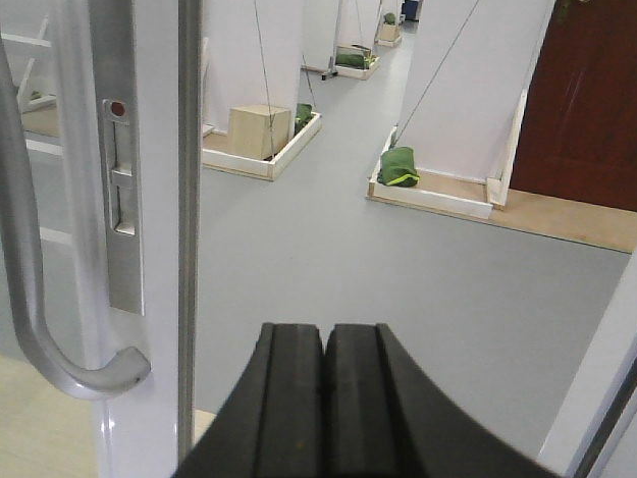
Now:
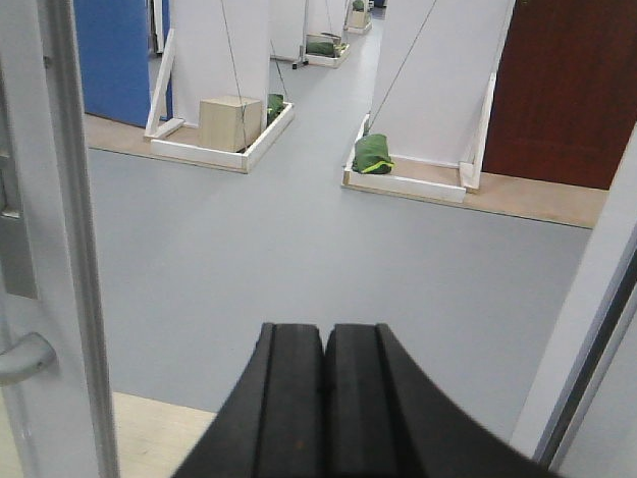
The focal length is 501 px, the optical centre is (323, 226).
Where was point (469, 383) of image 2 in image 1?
[490, 404]
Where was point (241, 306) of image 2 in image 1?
[261, 313]
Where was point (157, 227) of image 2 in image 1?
hidden
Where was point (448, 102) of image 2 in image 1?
[478, 117]
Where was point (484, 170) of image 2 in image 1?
[512, 187]
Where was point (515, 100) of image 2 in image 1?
[546, 117]
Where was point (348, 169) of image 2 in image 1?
[373, 181]
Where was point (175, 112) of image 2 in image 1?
[206, 119]
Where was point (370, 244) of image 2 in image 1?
[393, 257]
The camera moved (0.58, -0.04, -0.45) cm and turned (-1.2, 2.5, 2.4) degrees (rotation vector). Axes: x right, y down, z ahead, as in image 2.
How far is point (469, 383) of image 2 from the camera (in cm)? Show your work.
Same point in image 1: (490, 404)
Lens distortion: small
With the camera's turn undone = (490, 404) rotated by (1.2, -2.5, -2.4) degrees = (472, 383)
Shift in x = 472 − 469 = 3 px, too small to triangulate
Depth ≈ 150.0 cm
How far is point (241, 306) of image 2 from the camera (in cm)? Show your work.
Same point in image 1: (261, 313)
Lens distortion: small
With the camera's turn undone = (261, 313) rotated by (1.2, -2.5, -2.4) degrees = (242, 306)
Shift in x = 242 − 241 = 1 px, too small to triangulate
Depth ≈ 168.1 cm
